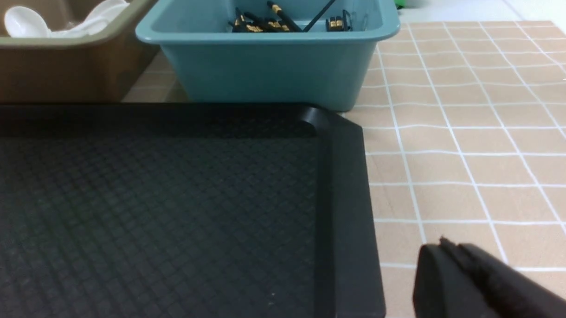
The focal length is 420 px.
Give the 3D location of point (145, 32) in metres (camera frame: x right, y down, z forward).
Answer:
(-0.120, -0.111, 0.376)

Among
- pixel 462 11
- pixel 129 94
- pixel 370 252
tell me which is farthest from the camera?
pixel 462 11

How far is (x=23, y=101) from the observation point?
1.471 feet

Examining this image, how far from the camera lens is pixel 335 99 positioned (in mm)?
415

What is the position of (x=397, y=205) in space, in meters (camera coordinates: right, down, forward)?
(0.087, 0.036, 0.318)

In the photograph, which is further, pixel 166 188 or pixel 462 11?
pixel 462 11

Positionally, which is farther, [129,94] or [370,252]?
[129,94]

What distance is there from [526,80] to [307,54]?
258 millimetres

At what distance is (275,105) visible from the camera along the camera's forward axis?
40.8 centimetres

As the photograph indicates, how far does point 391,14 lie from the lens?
37.4 cm

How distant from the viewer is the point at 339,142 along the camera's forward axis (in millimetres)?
333

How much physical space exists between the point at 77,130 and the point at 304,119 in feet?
0.730

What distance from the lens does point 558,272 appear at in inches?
10.29

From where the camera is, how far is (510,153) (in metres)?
0.359

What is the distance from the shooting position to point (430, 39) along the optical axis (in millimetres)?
556

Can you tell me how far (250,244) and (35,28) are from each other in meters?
0.422

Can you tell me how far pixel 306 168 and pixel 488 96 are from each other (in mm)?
221

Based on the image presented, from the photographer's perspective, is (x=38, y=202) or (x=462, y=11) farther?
(x=462, y=11)

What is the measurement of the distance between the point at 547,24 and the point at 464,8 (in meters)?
0.119

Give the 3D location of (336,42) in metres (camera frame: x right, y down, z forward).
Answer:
(0.044, -0.097, 0.351)

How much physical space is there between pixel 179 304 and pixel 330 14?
0.477 metres

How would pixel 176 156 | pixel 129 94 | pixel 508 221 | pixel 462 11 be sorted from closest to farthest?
pixel 508 221 < pixel 176 156 < pixel 129 94 < pixel 462 11

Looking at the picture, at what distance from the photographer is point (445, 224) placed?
0.984ft
